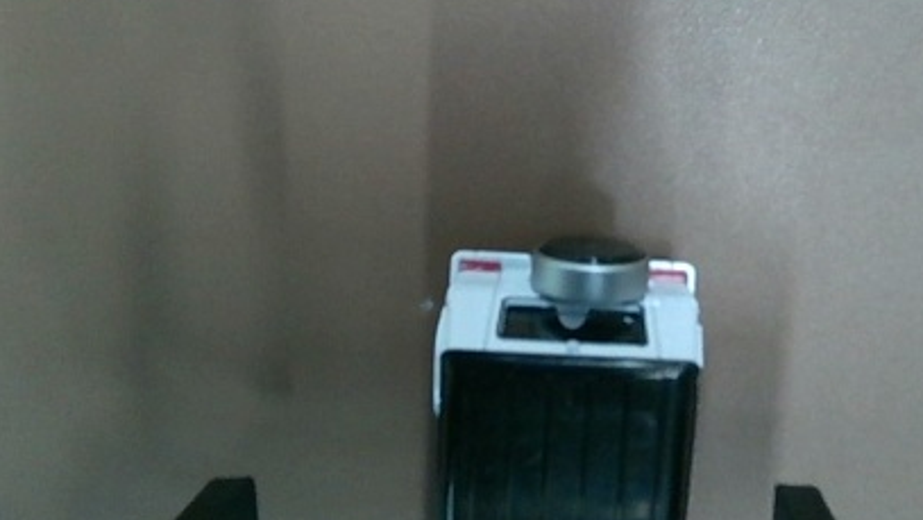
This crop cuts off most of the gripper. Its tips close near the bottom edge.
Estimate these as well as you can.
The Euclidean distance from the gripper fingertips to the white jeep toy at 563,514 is 16 millimeters.
